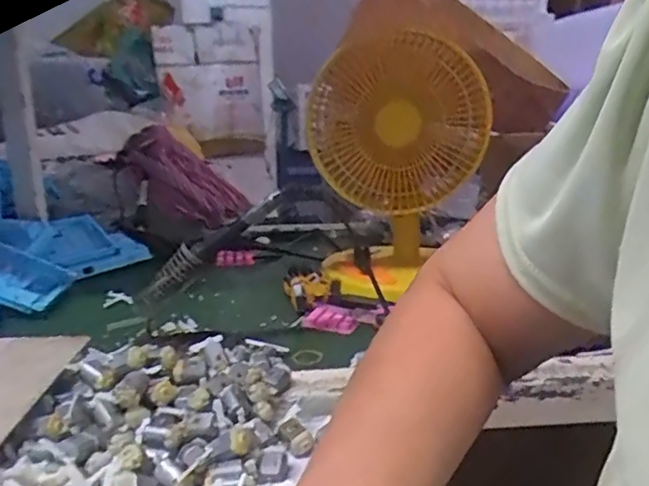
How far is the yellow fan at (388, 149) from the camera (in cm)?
77.5
